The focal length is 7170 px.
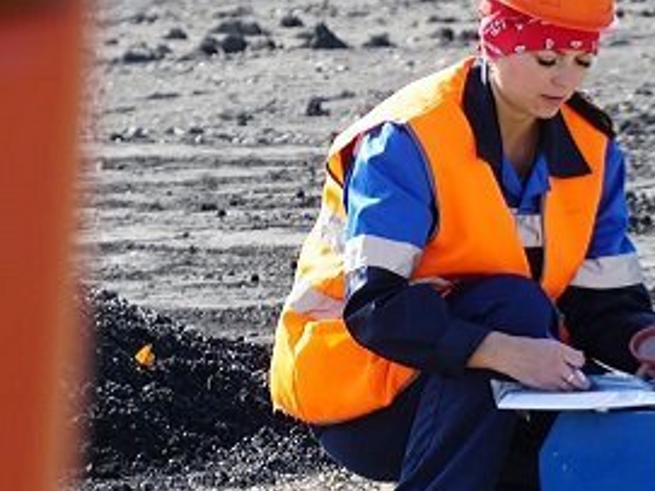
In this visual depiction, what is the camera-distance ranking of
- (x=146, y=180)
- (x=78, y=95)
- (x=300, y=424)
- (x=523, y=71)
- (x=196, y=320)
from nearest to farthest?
(x=78, y=95)
(x=523, y=71)
(x=300, y=424)
(x=196, y=320)
(x=146, y=180)

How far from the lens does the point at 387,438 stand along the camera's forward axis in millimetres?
12935

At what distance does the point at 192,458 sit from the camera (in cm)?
1624

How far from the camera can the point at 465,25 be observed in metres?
32.1

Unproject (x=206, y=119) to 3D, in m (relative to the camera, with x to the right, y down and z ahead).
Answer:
(-0.46, -0.48, 27.56)

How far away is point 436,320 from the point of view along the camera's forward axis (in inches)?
478

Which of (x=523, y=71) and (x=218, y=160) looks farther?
(x=218, y=160)

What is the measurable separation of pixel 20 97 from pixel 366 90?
76.8 feet

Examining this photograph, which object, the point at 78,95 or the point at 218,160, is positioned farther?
the point at 218,160

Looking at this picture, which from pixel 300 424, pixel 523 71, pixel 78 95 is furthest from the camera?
pixel 300 424

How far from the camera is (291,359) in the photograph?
13.0 metres

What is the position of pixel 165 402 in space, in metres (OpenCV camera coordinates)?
(-0.38, 0.36, 16.61)

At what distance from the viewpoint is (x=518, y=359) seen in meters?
12.2

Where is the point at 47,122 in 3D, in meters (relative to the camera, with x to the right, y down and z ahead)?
(-0.21, -0.09, 5.46)

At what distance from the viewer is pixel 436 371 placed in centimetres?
1242

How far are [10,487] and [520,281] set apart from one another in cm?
708

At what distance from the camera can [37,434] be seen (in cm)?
559

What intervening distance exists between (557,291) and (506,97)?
1.82 ft

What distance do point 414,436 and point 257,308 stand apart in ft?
26.7

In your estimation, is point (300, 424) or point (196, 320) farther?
point (196, 320)

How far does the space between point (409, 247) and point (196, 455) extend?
401 cm

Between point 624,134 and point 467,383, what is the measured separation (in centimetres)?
1431

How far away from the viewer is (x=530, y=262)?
12.8 m
